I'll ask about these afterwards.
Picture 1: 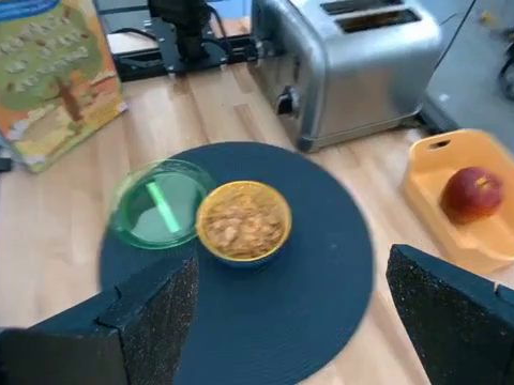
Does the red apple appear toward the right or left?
right
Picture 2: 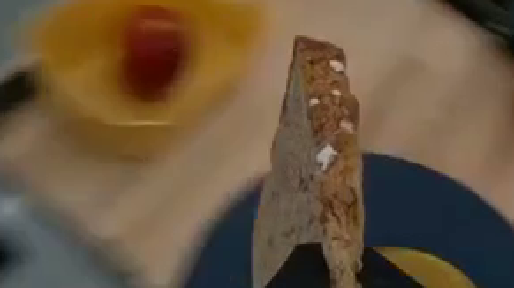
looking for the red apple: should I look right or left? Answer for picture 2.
left
